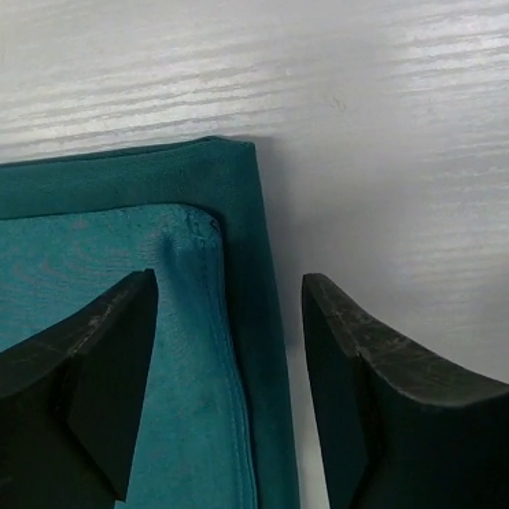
Distance from the jaw tips to the cloth at (209,173) along the approach axis? -> About 3.3 cm along the axis.
